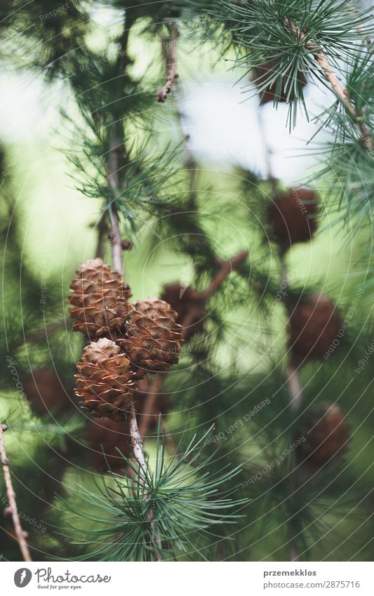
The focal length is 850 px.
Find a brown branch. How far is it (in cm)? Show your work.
Location: (333, 83)
Edges: (287, 18), (372, 150)
Apparent span = sqrt((372 - 287)**2 + (150 - 18)**2) = 157 px
Real span ~ 5.5 cm
Distance = focal length * real span / apparent span = 850 * 5.5 / 157 = 29.8 cm
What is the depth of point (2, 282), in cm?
42.7
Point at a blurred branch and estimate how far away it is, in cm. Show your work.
Location: (171, 67)
Edges: (163, 102), (175, 24)
Apparent span = sqrt((175 - 163)**2 + (102 - 24)**2) = 79 px
Real span ~ 3.1 cm
Distance = focal length * real span / apparent span = 850 * 3.1 / 79 = 33.4 cm
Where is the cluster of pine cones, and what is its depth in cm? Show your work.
Location: (118, 340)
Edges: (107, 265), (124, 418)
Apparent span = sqrt((124 - 107)**2 + (418 - 265)**2) = 154 px
Real span ~ 5.3 cm
Distance = focal length * real span / apparent span = 850 * 5.3 / 154 = 29.3 cm
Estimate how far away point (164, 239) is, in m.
0.427
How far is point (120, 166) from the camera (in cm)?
36.7
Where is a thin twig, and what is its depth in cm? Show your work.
Location: (131, 413)
Edges: (114, 149), (156, 559)
Apparent span = sqrt((156 - 114)**2 + (559 - 149)**2) = 412 px
Real span ~ 13.5 cm
Distance = focal length * real span / apparent span = 850 * 13.5 / 412 = 27.9 cm
